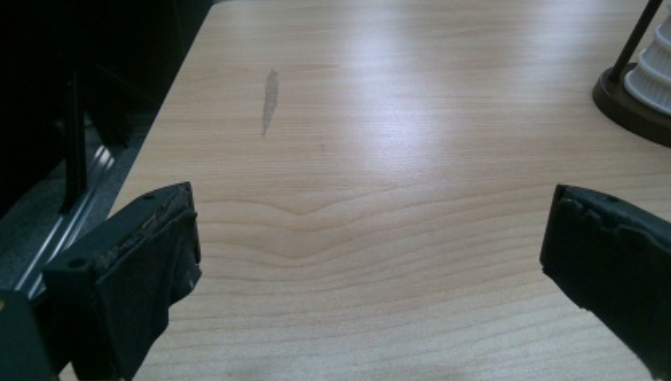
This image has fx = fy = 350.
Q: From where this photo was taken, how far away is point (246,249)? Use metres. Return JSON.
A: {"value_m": 0.148}
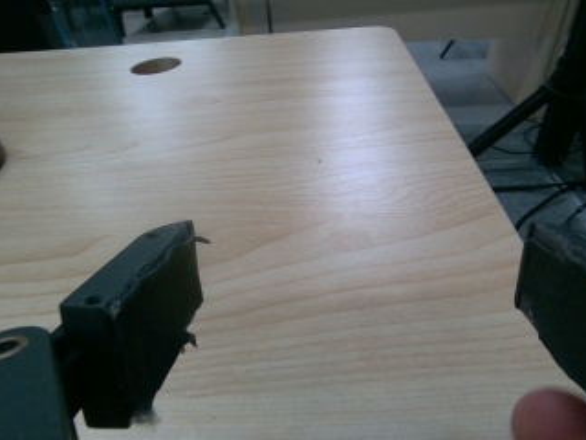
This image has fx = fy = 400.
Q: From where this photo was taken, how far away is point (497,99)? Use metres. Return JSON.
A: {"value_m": 1.711}
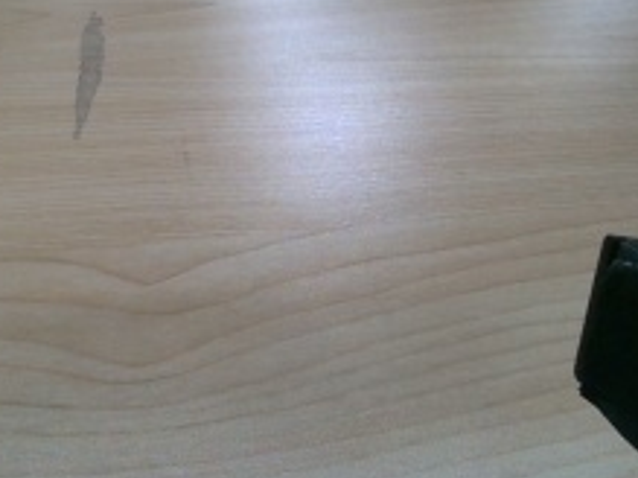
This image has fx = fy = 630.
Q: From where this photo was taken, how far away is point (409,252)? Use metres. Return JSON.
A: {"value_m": 0.174}
